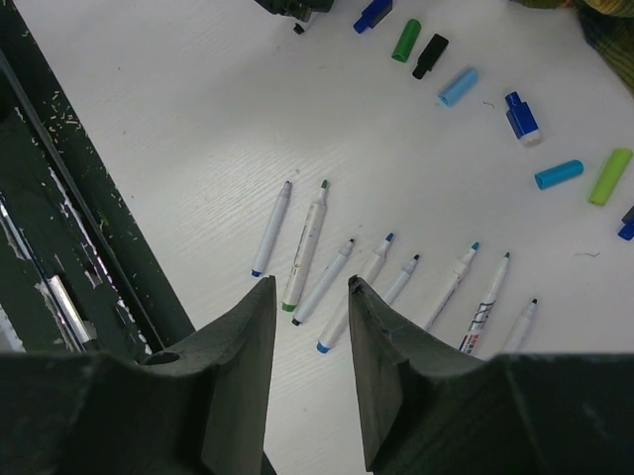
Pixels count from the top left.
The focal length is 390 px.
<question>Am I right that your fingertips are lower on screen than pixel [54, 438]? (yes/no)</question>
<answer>No.</answer>
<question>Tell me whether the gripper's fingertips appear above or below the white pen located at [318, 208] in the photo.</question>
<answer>Below.</answer>
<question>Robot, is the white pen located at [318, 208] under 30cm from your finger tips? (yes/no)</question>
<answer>Yes.</answer>
